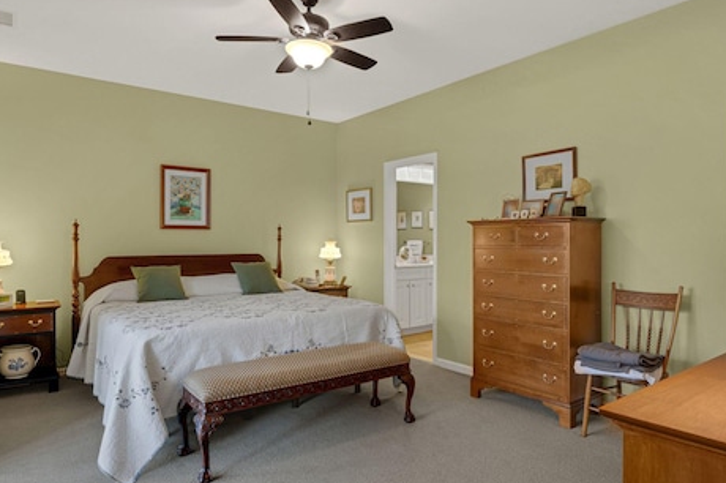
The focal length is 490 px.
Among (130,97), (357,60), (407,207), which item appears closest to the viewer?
(357,60)

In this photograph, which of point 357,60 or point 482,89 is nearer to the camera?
point 357,60

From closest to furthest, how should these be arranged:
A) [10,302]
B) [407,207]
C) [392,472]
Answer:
1. [392,472]
2. [10,302]
3. [407,207]

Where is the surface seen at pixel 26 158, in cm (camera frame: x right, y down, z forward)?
(-310, -76, 457)

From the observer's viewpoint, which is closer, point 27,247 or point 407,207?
point 27,247

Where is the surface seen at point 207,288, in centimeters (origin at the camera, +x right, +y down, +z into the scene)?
(-155, 46, 491)

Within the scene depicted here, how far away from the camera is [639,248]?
3.47m

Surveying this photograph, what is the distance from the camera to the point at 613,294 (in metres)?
3.49

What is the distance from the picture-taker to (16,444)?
10.4ft

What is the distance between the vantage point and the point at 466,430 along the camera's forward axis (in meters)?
3.33

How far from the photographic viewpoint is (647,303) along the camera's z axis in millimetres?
3309

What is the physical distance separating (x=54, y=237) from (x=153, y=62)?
6.29 feet

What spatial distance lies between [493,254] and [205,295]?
2767 mm

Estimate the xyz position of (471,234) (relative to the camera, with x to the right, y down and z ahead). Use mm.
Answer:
(1059, -70, 4697)

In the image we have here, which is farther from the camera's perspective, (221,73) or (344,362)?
(221,73)

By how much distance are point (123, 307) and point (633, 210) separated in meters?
4.09

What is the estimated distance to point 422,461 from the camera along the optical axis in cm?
286

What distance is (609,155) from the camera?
362 centimetres

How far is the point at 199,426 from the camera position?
268 cm

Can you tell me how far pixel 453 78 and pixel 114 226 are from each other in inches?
146

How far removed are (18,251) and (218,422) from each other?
3.11 m

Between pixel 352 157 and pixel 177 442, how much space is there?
4.05 m

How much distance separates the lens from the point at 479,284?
3985 millimetres
